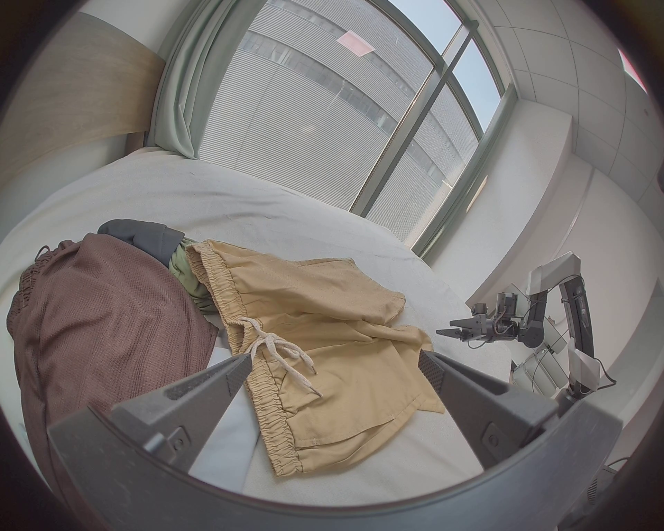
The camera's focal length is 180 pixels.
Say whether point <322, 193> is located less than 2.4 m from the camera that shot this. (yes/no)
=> yes
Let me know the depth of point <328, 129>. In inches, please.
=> Point <328, 129> sits about 42.2 in away.
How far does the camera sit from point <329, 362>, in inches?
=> It's roughly 10.1 in from the lens.
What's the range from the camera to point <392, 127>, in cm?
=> I'd say 121.7 cm.
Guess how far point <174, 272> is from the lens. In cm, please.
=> Estimated at 20.2 cm.
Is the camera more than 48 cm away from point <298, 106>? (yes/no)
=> yes
